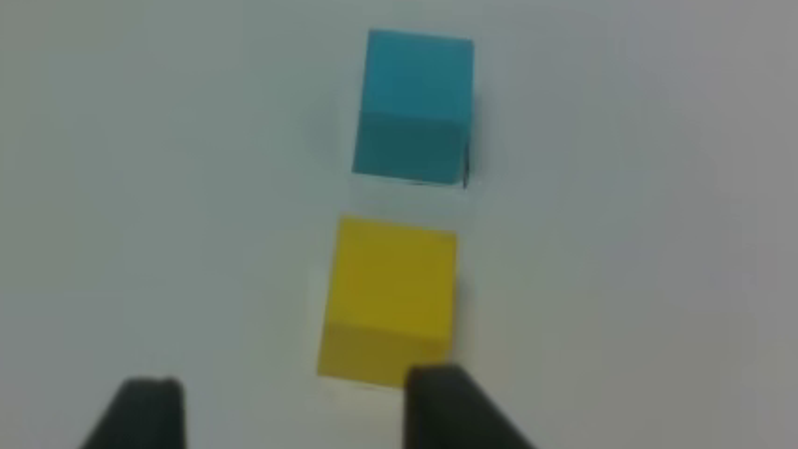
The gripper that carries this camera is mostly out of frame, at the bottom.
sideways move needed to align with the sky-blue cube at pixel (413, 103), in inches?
Right 2.4 inches
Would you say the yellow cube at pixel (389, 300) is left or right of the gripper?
Right
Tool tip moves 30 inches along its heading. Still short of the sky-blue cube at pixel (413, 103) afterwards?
No
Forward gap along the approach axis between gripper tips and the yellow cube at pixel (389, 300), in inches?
8.6 inches
